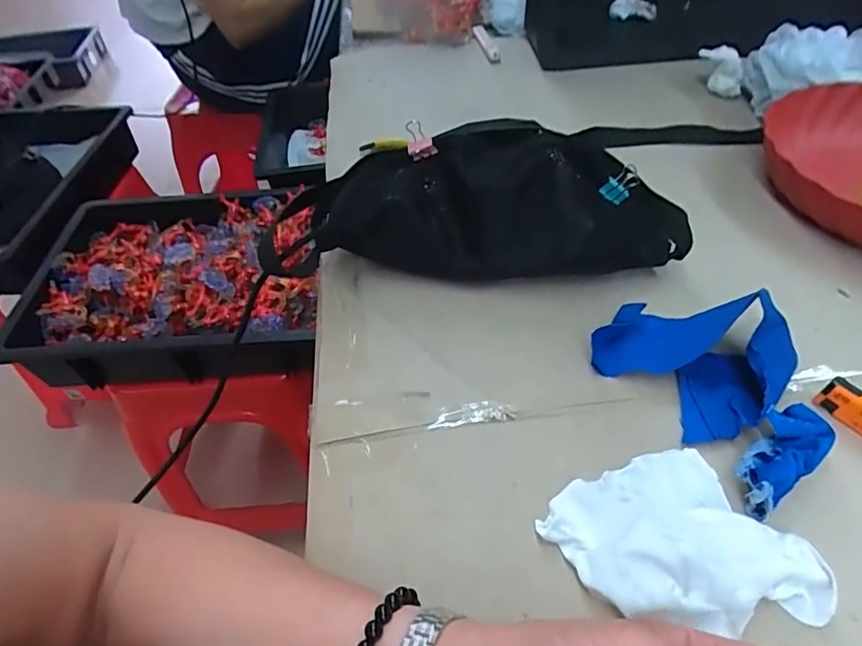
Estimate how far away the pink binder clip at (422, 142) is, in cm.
38.2
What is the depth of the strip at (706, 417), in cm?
32.9
